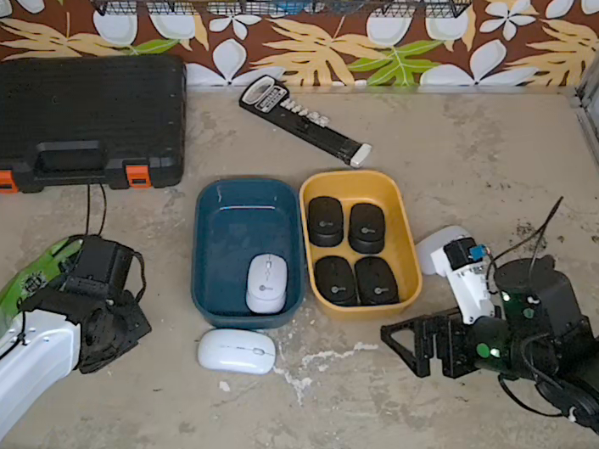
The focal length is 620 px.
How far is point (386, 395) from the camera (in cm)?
86.5
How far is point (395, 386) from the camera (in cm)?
87.0
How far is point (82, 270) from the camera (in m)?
0.71
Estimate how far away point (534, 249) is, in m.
1.01
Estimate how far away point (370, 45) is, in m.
1.18
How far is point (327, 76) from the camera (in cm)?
124.8
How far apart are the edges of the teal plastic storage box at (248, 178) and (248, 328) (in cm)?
23.0
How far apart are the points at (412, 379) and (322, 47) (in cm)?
61.2
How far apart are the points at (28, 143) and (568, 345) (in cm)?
83.4
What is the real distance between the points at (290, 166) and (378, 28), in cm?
30.6
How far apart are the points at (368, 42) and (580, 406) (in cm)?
76.7
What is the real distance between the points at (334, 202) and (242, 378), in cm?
32.6
